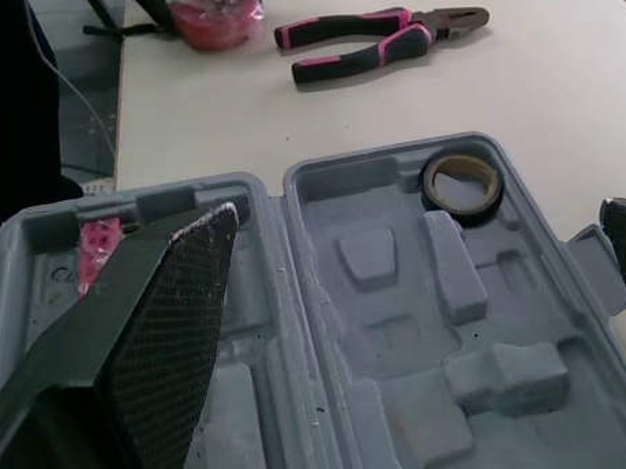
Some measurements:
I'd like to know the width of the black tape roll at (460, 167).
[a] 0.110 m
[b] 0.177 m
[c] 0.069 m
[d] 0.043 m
d

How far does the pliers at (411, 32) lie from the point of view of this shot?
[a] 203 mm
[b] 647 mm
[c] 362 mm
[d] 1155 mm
c

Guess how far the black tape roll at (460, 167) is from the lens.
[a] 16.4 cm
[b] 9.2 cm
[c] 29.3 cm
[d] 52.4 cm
c

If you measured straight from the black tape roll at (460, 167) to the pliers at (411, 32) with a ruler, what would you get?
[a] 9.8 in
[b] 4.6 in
b

